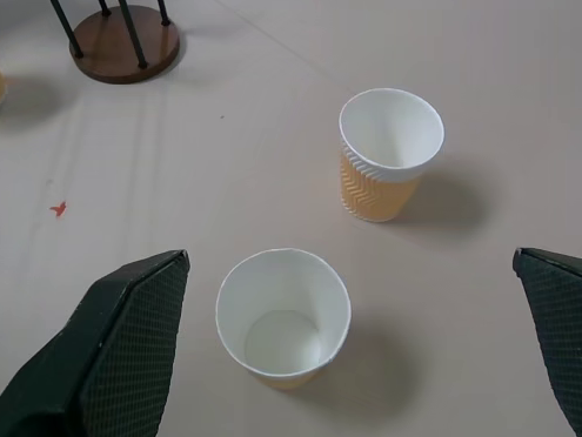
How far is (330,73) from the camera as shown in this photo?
45.5 centimetres

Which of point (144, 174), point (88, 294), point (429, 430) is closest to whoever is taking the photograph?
point (88, 294)

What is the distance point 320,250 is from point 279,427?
0.425 ft

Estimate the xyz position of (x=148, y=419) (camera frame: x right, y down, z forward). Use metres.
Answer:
(-0.024, 0.034, 0.078)

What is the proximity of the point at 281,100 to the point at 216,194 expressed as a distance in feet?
0.384

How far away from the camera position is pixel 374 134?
0.343m

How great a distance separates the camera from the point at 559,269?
0.279 ft

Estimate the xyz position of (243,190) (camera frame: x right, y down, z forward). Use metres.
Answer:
(-0.039, -0.023, 0.386)

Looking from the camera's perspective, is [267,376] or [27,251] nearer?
[267,376]

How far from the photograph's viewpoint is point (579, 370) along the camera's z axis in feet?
0.258

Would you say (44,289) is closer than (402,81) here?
Yes

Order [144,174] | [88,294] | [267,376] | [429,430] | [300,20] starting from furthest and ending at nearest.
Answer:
[300,20], [144,174], [429,430], [267,376], [88,294]

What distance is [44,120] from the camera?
414mm

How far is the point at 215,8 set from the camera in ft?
1.613

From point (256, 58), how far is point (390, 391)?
1.084ft

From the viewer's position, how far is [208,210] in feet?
1.230

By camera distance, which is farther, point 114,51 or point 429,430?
point 114,51

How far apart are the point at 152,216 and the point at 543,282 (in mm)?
323

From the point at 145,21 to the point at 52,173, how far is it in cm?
19.0

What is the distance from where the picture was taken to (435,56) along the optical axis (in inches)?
18.78

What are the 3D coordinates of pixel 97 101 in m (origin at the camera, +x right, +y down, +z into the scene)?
(-0.177, -0.107, 0.427)

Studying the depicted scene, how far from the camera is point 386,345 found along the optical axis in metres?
0.319

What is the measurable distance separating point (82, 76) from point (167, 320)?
16.56 inches
